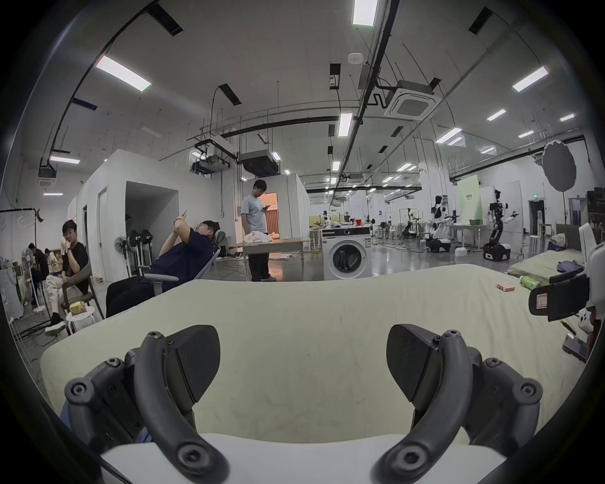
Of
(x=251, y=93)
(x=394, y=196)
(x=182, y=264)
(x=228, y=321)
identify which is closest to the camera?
(x=228, y=321)

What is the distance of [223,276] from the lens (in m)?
3.504

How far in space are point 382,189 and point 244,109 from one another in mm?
6792

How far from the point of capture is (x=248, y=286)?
976 mm

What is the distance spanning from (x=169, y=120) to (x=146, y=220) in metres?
3.797

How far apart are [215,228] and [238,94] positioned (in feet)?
17.596

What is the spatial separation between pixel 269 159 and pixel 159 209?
411.6 centimetres

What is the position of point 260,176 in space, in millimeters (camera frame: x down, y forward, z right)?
(-2726, 6918, -1751)

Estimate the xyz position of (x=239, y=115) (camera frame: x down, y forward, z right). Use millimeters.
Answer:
(-4433, 4984, -2214)

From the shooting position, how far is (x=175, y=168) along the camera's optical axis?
14.199 feet

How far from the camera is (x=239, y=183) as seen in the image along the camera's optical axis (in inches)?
269.21

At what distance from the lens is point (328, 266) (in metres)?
2.116

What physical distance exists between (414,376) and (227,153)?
658.5 cm

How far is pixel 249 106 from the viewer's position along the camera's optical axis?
4.768 meters

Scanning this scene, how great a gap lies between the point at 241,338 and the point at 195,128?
7.974 meters

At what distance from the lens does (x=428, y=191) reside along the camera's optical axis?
5.788 meters

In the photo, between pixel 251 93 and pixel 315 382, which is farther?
pixel 251 93

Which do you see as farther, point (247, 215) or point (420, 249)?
point (420, 249)

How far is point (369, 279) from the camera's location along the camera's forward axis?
0.944 metres

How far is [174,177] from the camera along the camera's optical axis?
4351 mm

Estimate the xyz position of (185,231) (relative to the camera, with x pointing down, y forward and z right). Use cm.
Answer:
(-8.8, 120.5, -91.9)

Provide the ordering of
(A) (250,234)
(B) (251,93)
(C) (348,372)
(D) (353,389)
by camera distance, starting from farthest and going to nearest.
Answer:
(B) (251,93)
(A) (250,234)
(C) (348,372)
(D) (353,389)
